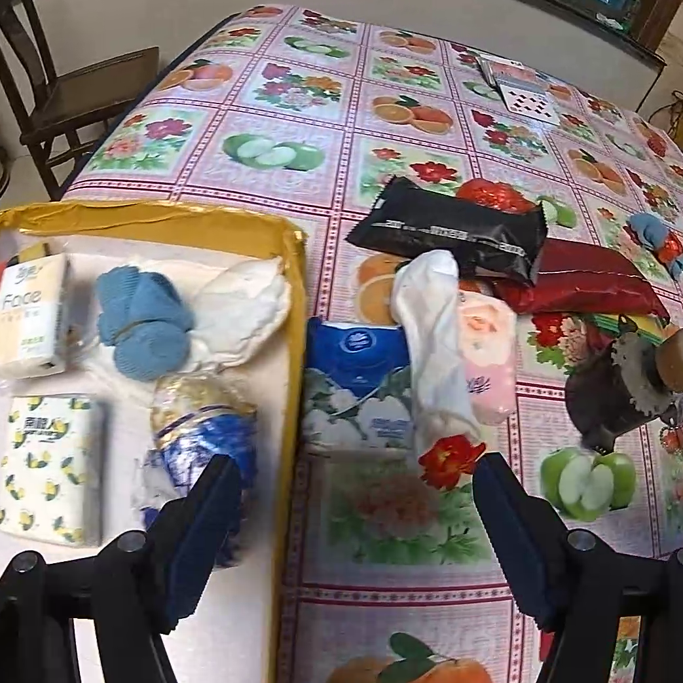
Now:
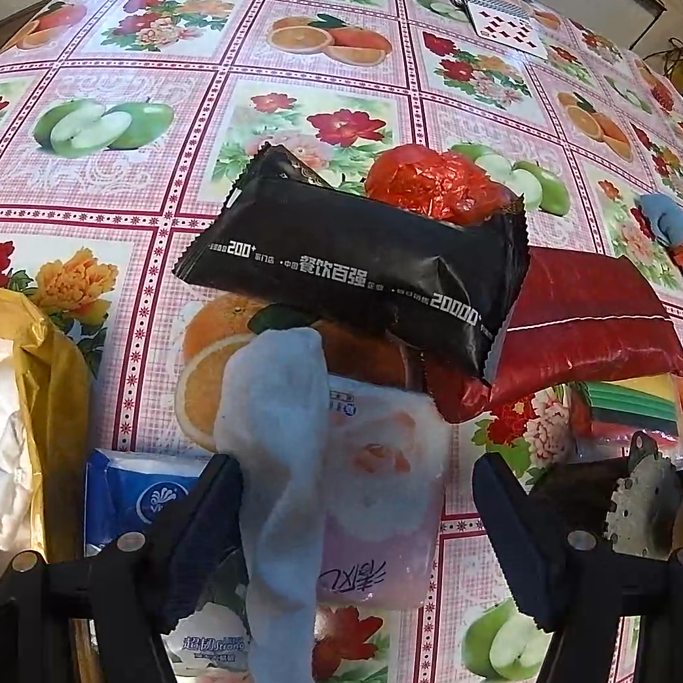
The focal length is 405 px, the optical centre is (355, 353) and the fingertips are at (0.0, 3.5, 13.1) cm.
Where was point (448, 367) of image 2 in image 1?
[510, 286]
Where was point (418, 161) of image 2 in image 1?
[483, 186]
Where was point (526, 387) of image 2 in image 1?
[554, 304]
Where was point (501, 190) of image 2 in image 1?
[530, 203]
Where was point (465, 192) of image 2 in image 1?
[511, 203]
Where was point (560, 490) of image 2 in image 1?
[586, 368]
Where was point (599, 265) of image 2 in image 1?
[594, 249]
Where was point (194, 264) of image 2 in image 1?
[362, 234]
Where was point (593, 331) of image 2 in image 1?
[592, 277]
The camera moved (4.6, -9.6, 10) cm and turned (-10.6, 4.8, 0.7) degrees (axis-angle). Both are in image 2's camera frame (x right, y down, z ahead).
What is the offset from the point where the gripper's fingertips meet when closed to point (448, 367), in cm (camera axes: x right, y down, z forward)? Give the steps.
Match in image 1: (510, 286)
Lens distortion: small
With the camera's turn undone = (510, 286) rotated by (10.6, -4.8, -0.7) degrees = (477, 207)
Parallax in y = 207 - 367 = -160 px
Pixels from centre = 207 - 353 = -146 px
Depth = (focal length · move down - pixels from centre · move ahead) / parallax = (405 · (-9.6) - (-146) · 10) / (-160) = (-3888 - (-1460)) / (-160) = -2428 / (-160) = 15.2 cm
Right of the camera = (x - centre x) · depth / focal length = (448 - 355) · 15.2 / 405 = 3.5 cm
Down from the camera = (y - centre y) · depth / focal length = (367 - 353) · 15.2 / 405 = 0.5 cm
Offset = (right, down, depth) - fingertips = (3.5, 0.5, 15.2) - (0.0, 3.5, 13.1) = (3.5, -3.0, 2.1) cm
Between the fingers? no
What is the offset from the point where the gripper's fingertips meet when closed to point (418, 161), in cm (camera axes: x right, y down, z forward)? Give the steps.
Match in image 1: (483, 186)
Lens distortion: too large to triangulate
Depth ≈ 15.3 cm
Right of the camera ≈ 2.6 cm
Down from the camera ≈ -8.0 cm
Offset = (right, down, depth) - fingertips = (2.6, -8.0, 15.3) - (0.0, 3.5, 13.1) = (2.6, -11.5, 2.2) cm
Between the fingers? no
